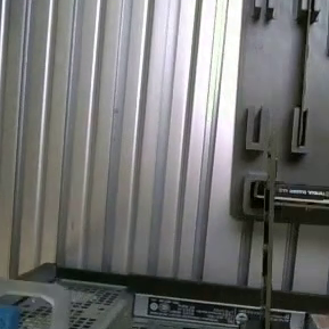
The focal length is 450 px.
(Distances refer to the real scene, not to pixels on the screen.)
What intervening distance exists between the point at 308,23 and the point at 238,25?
0.06 meters

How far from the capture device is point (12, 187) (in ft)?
1.32

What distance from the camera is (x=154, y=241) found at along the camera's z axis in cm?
38.6

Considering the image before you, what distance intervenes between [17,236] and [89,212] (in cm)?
6.6

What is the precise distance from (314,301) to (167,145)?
0.18 meters

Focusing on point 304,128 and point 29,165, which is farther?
point 29,165

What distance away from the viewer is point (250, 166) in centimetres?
37.1

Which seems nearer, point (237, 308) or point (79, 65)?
point (237, 308)

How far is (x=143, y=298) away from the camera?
0.37 metres

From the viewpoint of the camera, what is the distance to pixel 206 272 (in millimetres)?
379

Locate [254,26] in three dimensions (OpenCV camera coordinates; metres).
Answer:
(0.075, -0.113, 0.374)

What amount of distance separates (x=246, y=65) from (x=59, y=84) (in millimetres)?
157

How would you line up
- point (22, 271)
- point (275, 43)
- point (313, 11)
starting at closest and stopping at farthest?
point (313, 11) < point (275, 43) < point (22, 271)

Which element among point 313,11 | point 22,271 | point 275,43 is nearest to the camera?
point 313,11

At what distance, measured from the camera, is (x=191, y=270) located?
38.1 centimetres

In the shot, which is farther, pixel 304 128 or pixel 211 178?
pixel 211 178

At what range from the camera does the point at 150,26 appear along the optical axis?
39.2 centimetres

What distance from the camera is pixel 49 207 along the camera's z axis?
0.40 m

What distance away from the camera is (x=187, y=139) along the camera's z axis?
0.39 metres

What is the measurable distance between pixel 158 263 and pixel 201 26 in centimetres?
20.3

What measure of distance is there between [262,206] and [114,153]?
13.6 centimetres

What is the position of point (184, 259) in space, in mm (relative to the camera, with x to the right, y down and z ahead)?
(18, 82, 382)

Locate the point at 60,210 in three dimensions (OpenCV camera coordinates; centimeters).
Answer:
(-8.7, 4.0, 39.6)
